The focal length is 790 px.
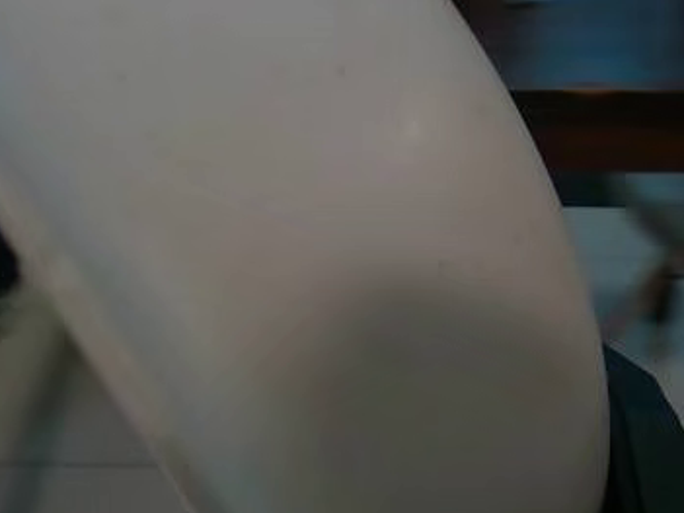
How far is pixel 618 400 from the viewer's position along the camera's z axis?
0.079 meters

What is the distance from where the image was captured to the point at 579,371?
68mm

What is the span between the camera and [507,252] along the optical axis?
0.065 meters

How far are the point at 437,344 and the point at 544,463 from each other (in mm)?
15

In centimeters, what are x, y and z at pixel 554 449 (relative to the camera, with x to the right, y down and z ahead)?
(1.8, 1.6, 6.6)

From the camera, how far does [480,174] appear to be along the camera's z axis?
0.066 m

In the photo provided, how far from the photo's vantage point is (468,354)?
63 millimetres

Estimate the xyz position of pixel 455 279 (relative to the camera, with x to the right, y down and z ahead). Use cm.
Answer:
(0.9, 0.2, 6.3)

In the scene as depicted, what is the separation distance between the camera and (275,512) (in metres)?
0.063

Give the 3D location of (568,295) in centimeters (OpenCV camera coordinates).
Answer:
(2.0, 0.3, 6.9)

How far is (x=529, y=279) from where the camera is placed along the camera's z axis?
0.066 metres

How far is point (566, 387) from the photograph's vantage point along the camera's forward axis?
0.067m

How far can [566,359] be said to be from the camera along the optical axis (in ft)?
0.220
